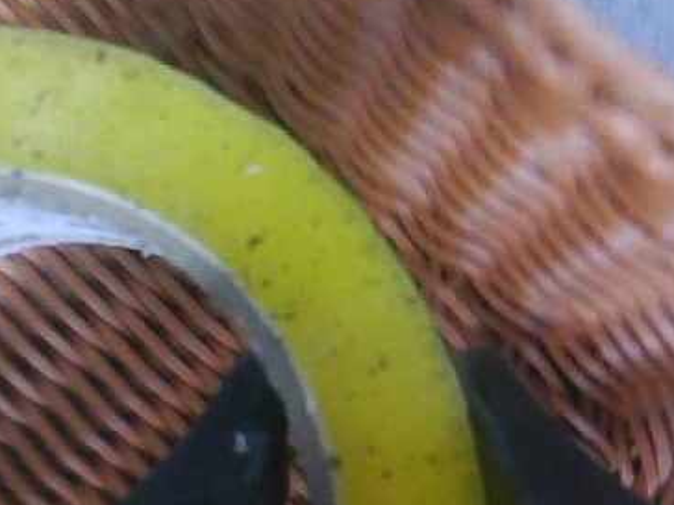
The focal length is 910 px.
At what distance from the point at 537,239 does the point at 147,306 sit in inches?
3.10

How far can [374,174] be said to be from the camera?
18.3 cm

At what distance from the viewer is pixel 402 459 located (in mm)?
89

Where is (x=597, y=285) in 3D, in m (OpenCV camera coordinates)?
(0.047, 0.006, 0.165)

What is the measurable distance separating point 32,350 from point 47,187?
0.103 meters

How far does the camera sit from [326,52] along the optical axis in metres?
0.170

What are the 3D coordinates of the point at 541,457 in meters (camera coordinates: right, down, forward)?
(0.019, 0.019, 0.085)

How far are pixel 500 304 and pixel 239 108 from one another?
103 mm

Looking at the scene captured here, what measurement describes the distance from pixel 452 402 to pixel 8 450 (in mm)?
121

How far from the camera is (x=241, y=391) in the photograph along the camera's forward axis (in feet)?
0.322

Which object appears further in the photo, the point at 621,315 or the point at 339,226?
the point at 621,315

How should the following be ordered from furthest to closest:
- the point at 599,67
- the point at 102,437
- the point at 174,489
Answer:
the point at 102,437 → the point at 599,67 → the point at 174,489

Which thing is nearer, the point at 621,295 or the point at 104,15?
the point at 621,295

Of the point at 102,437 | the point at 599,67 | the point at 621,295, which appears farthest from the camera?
the point at 102,437

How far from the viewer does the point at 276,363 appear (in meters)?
0.091

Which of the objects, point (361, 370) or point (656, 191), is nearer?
point (361, 370)

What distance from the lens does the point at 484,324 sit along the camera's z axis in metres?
0.188

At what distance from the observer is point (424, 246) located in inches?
7.39

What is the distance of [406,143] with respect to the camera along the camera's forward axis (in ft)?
0.566

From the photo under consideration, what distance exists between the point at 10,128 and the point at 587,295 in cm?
11.3

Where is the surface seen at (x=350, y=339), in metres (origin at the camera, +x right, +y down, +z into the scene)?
(0.001, 0.009, 0.091)

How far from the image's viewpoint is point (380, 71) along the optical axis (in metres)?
0.164
